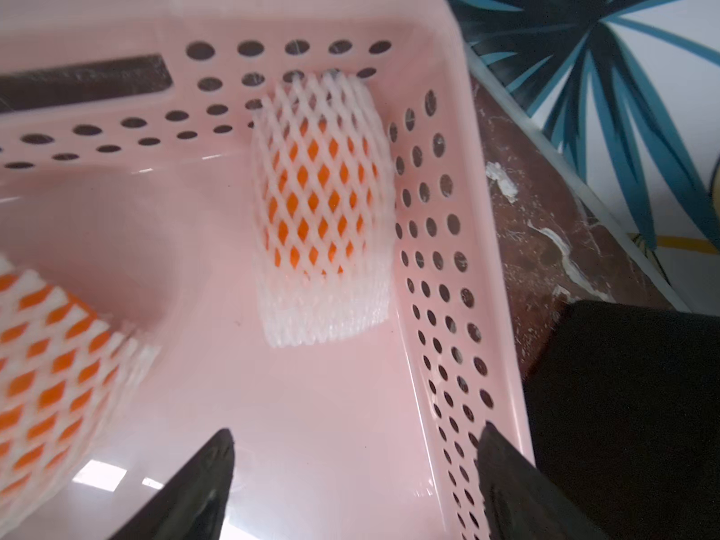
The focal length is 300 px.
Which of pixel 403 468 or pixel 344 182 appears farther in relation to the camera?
pixel 403 468

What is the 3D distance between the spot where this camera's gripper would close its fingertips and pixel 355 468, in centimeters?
11.5

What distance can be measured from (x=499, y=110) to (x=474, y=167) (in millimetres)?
134

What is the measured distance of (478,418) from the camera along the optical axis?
0.14m

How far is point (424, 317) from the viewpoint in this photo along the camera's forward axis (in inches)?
6.53

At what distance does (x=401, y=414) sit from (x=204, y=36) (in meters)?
0.20

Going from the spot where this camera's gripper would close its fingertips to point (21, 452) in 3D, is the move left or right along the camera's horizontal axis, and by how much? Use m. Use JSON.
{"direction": "left", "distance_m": 0.102}

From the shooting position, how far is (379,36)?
0.337ft

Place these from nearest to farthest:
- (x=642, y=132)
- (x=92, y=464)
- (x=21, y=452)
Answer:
(x=21, y=452)
(x=92, y=464)
(x=642, y=132)

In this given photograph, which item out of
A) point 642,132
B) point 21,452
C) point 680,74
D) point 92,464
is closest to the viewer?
point 21,452

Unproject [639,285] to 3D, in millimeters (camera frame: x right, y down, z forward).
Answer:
(245, 13, 268)

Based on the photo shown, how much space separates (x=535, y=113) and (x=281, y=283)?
0.24 metres

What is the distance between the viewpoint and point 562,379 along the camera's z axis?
208 mm

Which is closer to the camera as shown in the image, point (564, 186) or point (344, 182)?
point (344, 182)

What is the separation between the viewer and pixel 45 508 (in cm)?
13.9

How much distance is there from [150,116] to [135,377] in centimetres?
9.4

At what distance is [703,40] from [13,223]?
0.33 metres

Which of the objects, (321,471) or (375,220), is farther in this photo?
(321,471)

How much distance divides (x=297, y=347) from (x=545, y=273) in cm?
19.2

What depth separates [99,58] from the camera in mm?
81

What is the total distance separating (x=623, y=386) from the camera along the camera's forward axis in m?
0.18

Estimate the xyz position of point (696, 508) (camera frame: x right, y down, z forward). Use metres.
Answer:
(0.137, 0.090, 0.125)

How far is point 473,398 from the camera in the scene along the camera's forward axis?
0.474ft

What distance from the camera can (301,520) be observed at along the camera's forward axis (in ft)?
0.59

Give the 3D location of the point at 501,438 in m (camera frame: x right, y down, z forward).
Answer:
(0.040, 0.045, 0.087)

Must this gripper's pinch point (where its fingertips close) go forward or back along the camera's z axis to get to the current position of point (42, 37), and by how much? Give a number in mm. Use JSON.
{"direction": "back", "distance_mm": 23}

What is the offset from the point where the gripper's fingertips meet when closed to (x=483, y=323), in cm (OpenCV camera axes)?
(5.1, -3.0, 2.8)
